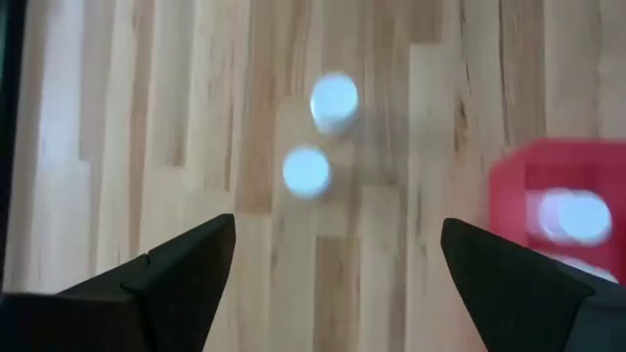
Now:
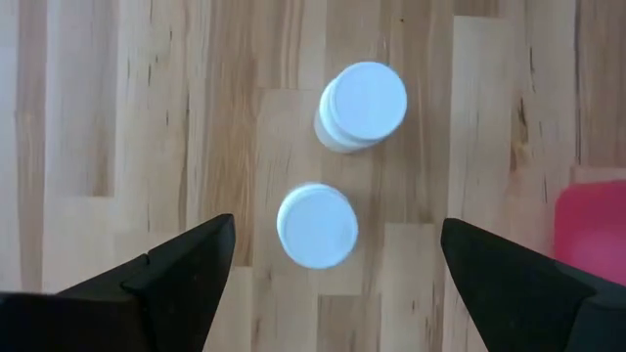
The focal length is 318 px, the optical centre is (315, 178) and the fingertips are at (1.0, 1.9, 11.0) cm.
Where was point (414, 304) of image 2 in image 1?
[384, 245]
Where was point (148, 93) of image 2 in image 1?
[208, 103]
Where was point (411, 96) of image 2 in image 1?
[379, 102]
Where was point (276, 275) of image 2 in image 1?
[287, 220]
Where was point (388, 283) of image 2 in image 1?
[366, 230]
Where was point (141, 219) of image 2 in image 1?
[201, 183]
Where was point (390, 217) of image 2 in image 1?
[366, 182]
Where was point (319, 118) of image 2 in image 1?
[313, 113]
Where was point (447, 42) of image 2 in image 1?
[405, 63]
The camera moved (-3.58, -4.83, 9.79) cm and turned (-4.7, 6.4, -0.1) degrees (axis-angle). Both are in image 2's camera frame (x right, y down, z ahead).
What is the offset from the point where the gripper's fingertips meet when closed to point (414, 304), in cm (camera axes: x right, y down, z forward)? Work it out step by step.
Match in image 1: (384, 245)
Lens distortion: small
With the camera's turn undone = (384, 245) rotated by (4.7, -6.4, 0.1) degrees = (347, 217)
Parallax in y = 217 - 304 = -87 px
Pixels from centre = 217 - 178 = 39 px
Depth = (focal length * move down - pixels from centre * move ahead) / parallax = (318 * (-4.83) - 39 * 9.79) / (-87) = (-1535.94 - 381.81) / (-87) = -1917.75 / (-87) = 22.0 cm
Right of the camera = (x - centre x) * depth / focal length = (414 - 315) * 22.0 / 318 = 6.8 cm
Down from the camera = (y - centre y) * depth / focal length = (304 - 178) * 22.0 / 318 = 8.7 cm
Offset = (right, down, depth) - fingertips = (6.8, 8.7, 22.0) - (1.0, 1.9, 11.0) = (5.8, 6.8, 11.0) cm
Between the fingers? no
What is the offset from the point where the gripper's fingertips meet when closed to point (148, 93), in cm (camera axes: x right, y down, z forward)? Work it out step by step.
Match in image 1: (208, 103)
Lens distortion: small
With the camera's turn undone = (208, 103) rotated by (4.7, -6.4, 0.1) degrees = (164, 70)
Parallax in y = 70 - 93 = -23 px
Pixels from centre = 70 - 178 = -108 px
Depth = (focal length * move down - pixels from centre * move ahead) / parallax = (318 * (-4.83) - (-108) * 9.79) / (-23) = (-1535.94 - (-1057.32)) / (-23) = -478.62 / (-23) = 20.8 cm
Right of the camera ~ -11.0 cm
Down from the camera ~ -5.7 cm
Offset = (right, down, depth) - fingertips = (-11.0, -5.7, 20.8) - (1.0, 1.9, 11.0) = (-12.0, -7.6, 9.8) cm
Between the fingers? no
